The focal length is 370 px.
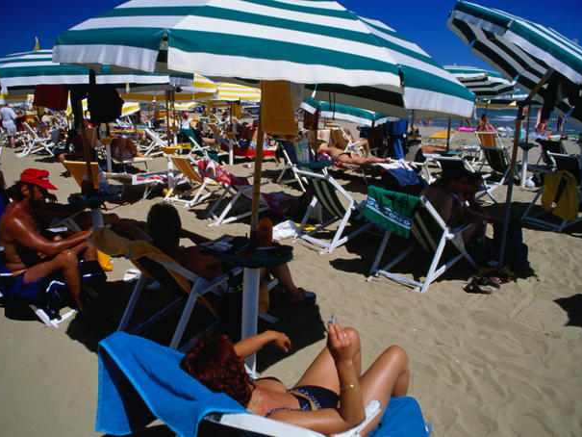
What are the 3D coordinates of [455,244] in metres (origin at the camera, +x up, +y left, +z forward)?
(-0.28, -1.72, 3.88)

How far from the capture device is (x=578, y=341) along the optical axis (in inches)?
116

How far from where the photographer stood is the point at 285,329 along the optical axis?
3046 mm

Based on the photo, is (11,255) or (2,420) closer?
(2,420)

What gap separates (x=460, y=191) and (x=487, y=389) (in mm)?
2151

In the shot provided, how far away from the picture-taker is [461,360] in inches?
106

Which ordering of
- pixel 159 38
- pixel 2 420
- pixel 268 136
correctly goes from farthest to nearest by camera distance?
pixel 268 136 > pixel 2 420 > pixel 159 38

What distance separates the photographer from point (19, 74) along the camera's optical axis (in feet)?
12.1

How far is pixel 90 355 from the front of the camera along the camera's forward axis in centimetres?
267

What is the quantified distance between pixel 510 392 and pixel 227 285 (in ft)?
6.56

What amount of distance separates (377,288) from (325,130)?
9732 mm

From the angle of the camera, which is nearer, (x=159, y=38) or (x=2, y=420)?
(x=159, y=38)

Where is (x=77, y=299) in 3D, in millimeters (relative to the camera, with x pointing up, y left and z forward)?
(-679, 1782, 3069)

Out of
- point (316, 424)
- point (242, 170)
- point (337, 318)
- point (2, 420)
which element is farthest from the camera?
point (242, 170)

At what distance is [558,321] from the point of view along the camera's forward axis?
3.19m

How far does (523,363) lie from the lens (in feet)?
8.79

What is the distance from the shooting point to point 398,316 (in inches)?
129

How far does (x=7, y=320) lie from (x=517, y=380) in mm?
3934

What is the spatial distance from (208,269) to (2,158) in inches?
506

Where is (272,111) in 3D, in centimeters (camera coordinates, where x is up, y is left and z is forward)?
(60, 10, 208)

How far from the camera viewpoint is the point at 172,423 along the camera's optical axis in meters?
1.17

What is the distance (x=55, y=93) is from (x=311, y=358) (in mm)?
4026
